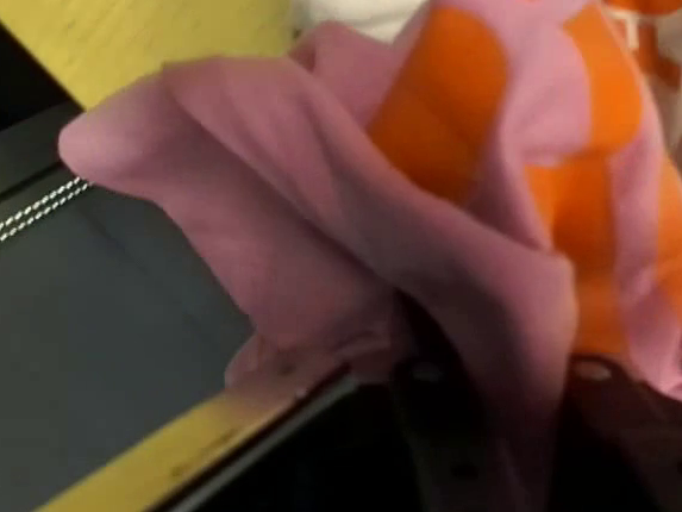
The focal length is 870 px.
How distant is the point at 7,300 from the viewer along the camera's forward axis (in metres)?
0.377

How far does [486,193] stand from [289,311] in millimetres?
42

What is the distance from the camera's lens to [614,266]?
14.3cm

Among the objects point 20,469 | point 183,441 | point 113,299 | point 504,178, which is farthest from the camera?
point 113,299

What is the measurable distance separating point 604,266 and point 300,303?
52 millimetres

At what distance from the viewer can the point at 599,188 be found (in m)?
0.141

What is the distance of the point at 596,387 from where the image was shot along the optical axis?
124mm

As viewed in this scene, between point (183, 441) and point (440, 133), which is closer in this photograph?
point (183, 441)

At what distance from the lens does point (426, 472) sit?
9.7 centimetres

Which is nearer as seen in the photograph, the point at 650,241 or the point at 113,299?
the point at 650,241

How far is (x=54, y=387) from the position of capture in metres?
0.366

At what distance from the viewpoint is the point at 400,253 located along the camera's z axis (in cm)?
13.7

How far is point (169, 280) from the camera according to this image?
1.434 ft

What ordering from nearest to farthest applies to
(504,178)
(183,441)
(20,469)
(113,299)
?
(183,441) < (504,178) < (20,469) < (113,299)

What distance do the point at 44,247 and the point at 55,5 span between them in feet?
0.373

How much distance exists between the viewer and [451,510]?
9.0 centimetres

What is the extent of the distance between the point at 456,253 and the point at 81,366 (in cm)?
28.8

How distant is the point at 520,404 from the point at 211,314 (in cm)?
32.1

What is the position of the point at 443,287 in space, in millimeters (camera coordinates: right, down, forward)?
(16, 5, 136)

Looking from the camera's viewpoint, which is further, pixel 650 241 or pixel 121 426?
pixel 121 426

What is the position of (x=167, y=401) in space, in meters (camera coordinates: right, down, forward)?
(-0.080, 0.067, 0.400)

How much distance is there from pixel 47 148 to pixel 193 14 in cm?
11.9

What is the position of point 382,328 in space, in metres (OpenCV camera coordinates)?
(0.007, 0.012, 0.149)
